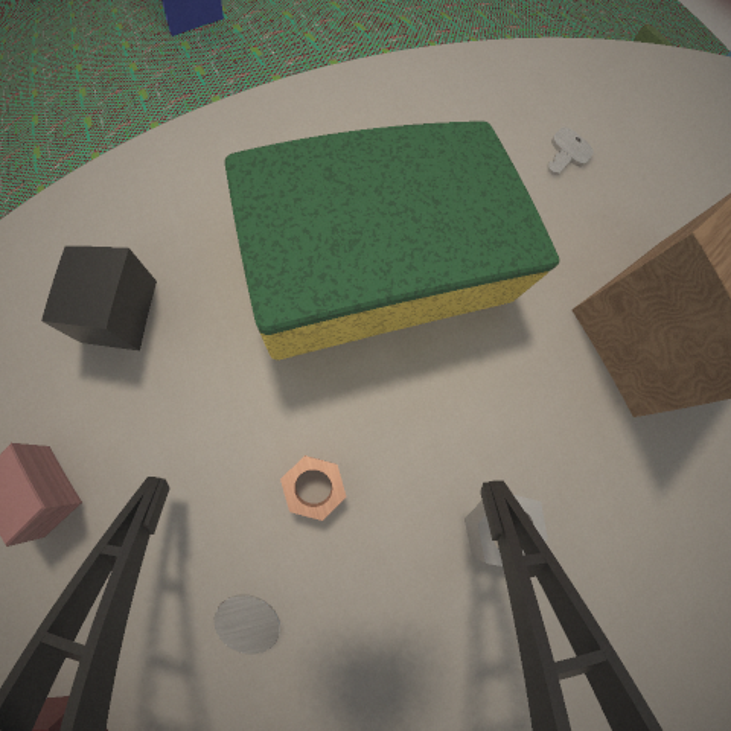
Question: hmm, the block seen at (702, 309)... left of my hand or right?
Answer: right

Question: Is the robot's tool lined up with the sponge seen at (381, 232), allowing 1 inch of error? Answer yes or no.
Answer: no

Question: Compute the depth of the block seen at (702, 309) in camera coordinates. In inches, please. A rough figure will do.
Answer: 4

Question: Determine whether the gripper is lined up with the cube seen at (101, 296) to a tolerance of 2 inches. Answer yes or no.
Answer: no

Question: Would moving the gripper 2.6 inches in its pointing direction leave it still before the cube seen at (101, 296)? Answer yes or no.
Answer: no

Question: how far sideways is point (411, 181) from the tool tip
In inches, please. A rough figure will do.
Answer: 1 to the right

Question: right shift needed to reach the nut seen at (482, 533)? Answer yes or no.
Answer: yes

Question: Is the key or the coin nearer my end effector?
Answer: coin

